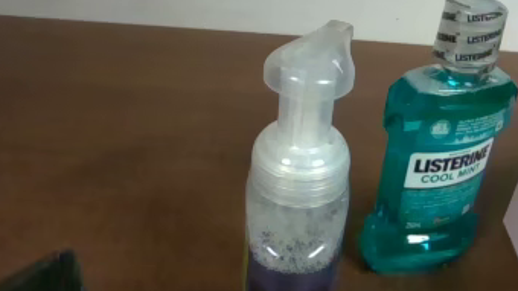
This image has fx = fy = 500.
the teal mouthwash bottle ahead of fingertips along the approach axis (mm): 151
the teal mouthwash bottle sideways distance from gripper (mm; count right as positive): +61
